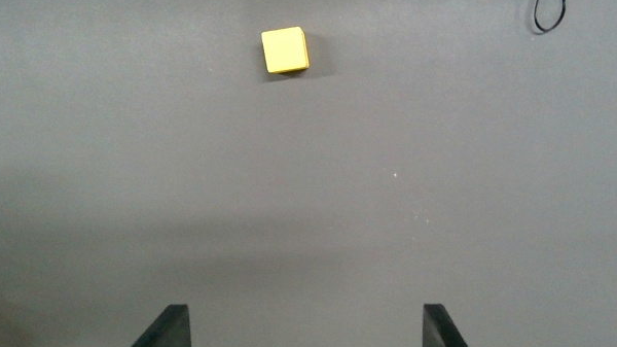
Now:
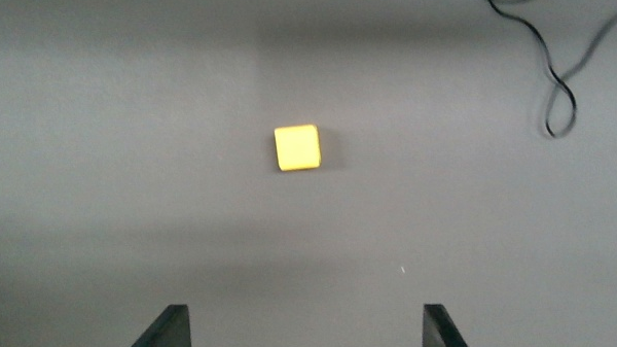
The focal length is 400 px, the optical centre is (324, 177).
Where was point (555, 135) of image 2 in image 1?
[545, 31]
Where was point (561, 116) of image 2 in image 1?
[551, 12]
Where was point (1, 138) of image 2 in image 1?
out of view
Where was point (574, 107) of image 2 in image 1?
[564, 1]
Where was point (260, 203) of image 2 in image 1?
[252, 114]
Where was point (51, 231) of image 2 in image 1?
[52, 151]
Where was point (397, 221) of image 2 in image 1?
[388, 126]
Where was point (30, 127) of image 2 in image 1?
[21, 47]
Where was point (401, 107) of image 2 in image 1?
[388, 9]
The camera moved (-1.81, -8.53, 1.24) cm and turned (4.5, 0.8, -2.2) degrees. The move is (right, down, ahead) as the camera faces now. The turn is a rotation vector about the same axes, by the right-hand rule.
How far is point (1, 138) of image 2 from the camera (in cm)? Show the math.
In image 1: out of view, so can't triangulate
Depth by eye ≈ 55.8 cm
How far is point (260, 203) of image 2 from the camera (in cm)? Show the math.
In image 1: (252, 114)
Lens distortion: small
Corrected for the turn = (252, 114) rotated by (-4.5, -0.8, 2.2) degrees = (249, 143)
Disparity in y = 143 - 203 = -60 px
Pixels from centre = 143 - 177 = -34 px
Depth = (focal length × move down - pixels from centre × move ahead) / disparity = (400 × (-8.53) - (-34) × 1.24) / (-60) = (-3412 - (-42.16)) / (-60) = -3369.84 / (-60) = 56.2 cm
